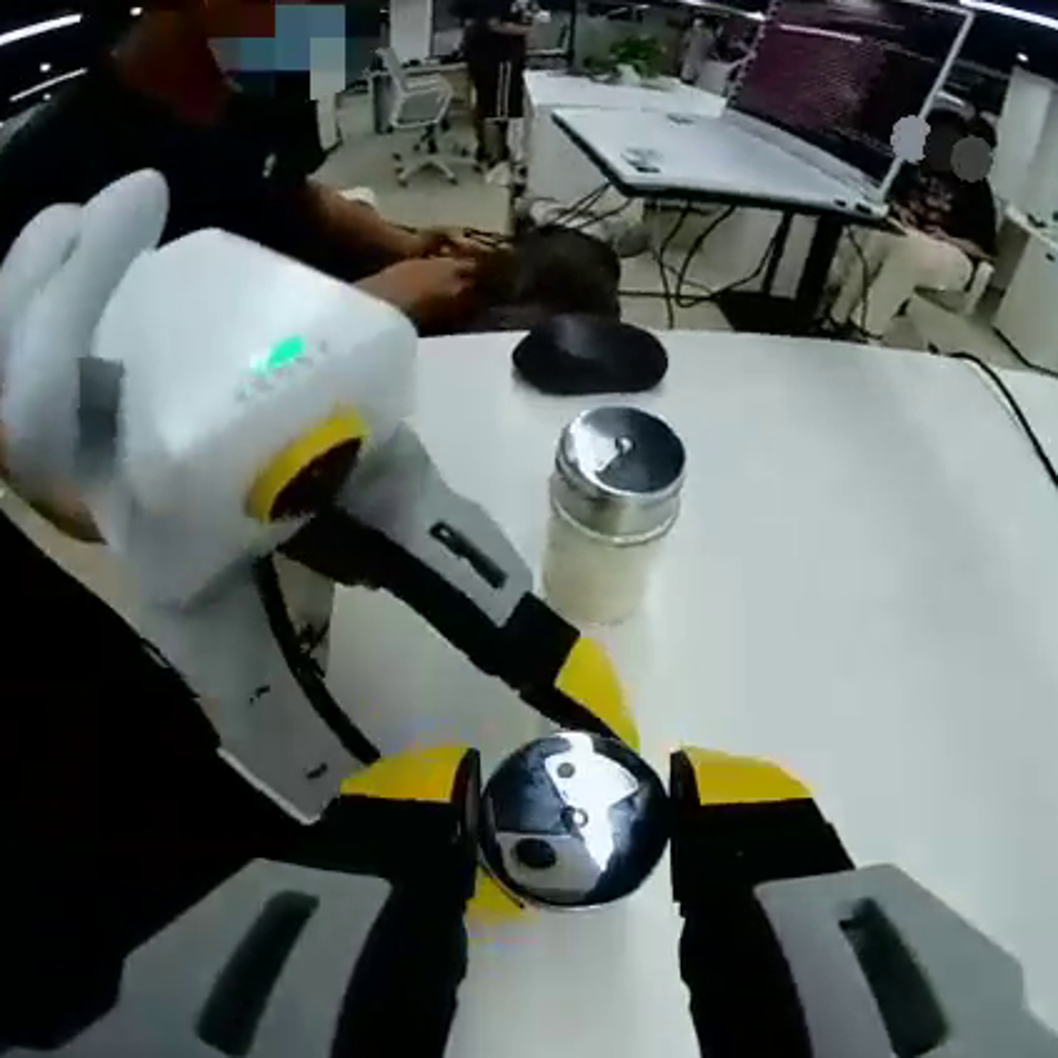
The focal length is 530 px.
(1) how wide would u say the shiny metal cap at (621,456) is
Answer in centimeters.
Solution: roughly 4.1 cm
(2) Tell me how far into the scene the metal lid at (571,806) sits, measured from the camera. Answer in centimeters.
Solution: The camera is 10.1 cm from the metal lid at (571,806).
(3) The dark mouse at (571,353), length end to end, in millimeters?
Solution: It's 101 mm long.
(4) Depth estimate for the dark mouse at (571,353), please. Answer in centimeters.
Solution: Its depth is about 32.3 cm.
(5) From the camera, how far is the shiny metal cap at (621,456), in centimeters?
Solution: The depth is 17.2 cm.
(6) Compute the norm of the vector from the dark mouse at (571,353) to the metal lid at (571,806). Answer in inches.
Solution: Best guess: 10.9 in.
